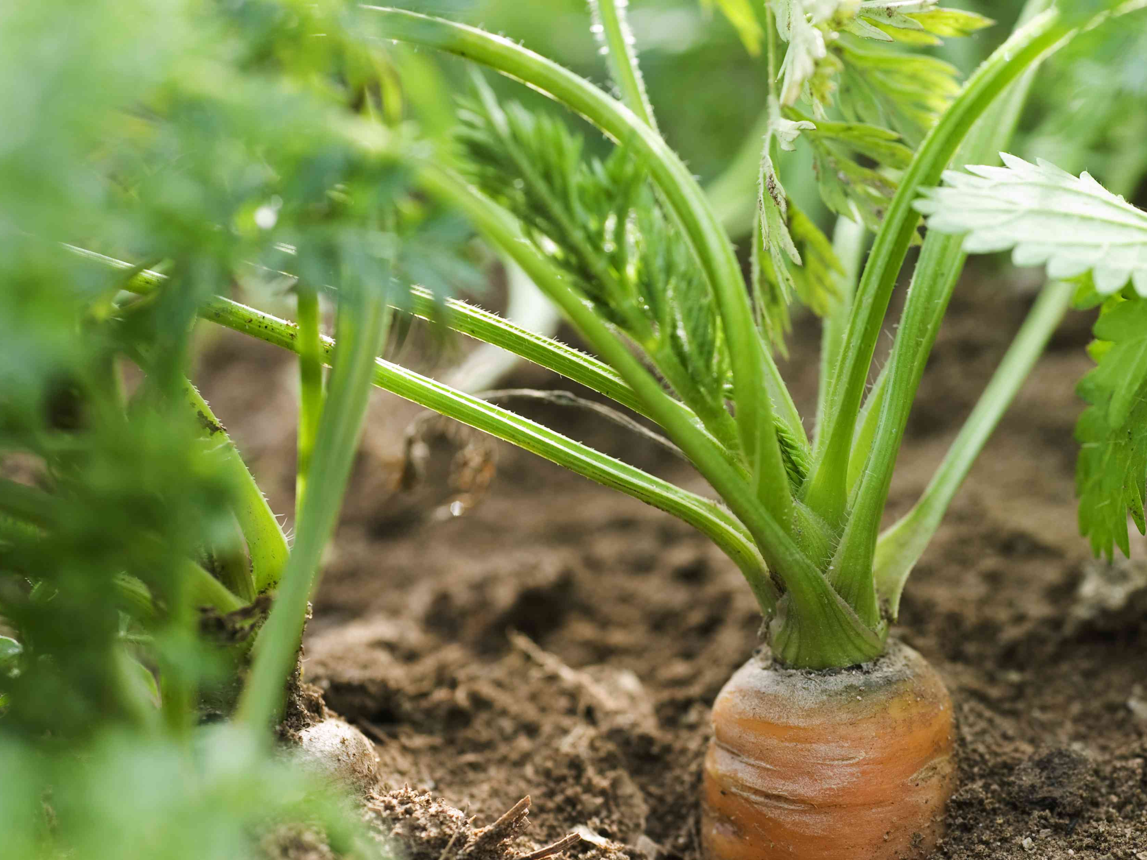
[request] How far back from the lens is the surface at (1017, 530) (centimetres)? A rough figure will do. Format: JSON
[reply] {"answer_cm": 33}
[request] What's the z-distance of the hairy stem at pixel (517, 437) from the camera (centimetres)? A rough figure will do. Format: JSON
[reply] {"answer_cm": 22}
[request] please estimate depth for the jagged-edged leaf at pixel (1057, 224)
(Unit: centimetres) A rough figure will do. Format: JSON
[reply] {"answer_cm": 20}
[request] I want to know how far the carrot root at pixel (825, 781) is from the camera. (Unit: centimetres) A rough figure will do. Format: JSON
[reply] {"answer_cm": 23}
